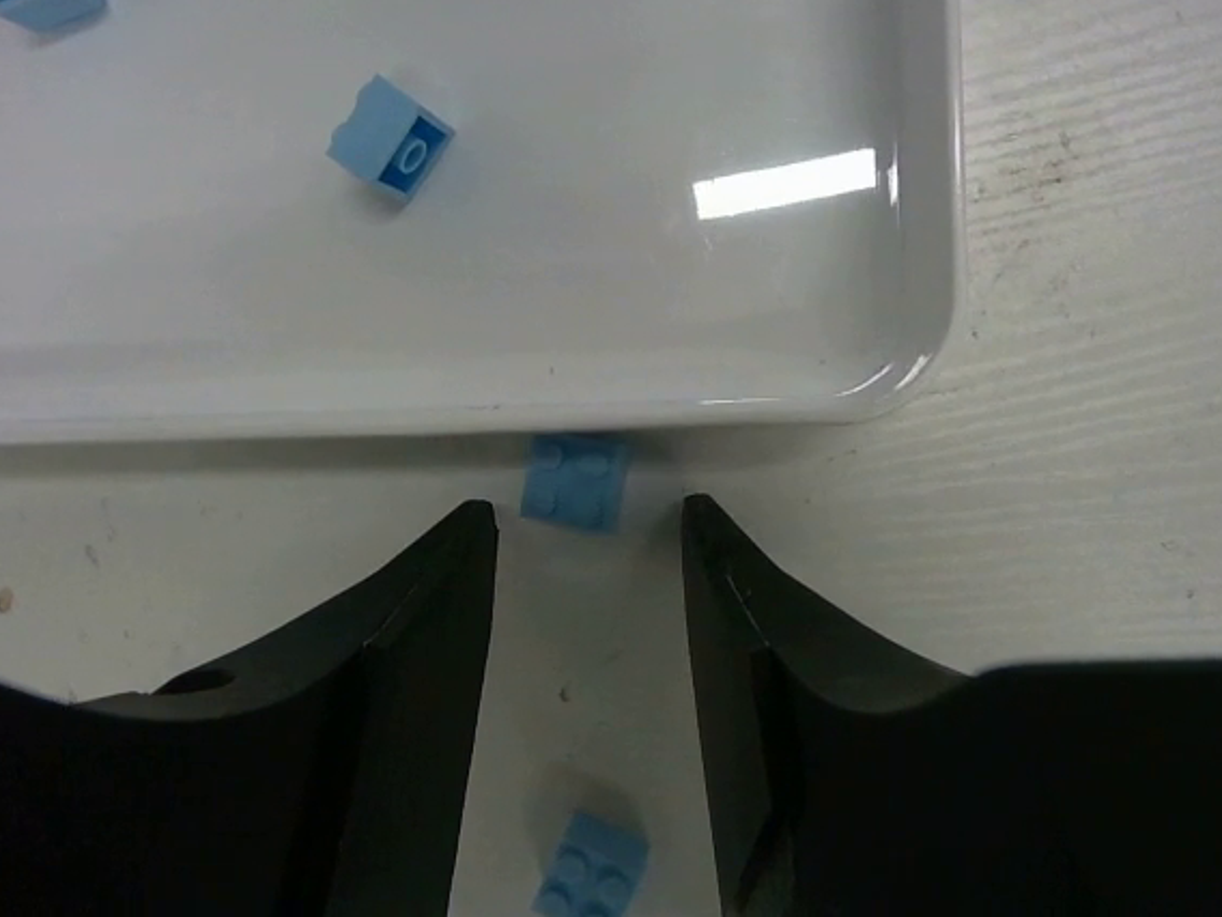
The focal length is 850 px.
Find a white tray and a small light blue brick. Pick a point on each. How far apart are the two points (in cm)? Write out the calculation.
White tray: at (155, 261), depth ≈ 16.6 cm
Small light blue brick: at (390, 140), depth ≈ 14.0 cm
Gap across the image ≈ 5.6 cm
Depth gap = 16.6 - 14.0 = 2.6 cm
Total distance = sqrt(gap across the image^2 + depth gap^2) = sqrt(5.6^2 + 2.6^2) = 6.2 cm
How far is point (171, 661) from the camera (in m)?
0.174
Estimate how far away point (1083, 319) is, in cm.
14.0
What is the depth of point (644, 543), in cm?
15.5
